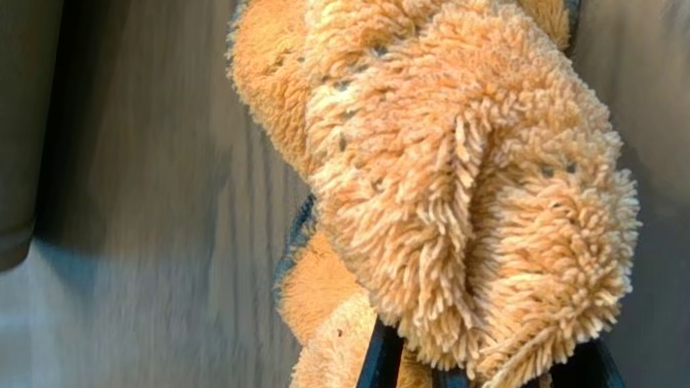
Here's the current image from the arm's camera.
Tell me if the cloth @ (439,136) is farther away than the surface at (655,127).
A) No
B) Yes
A)
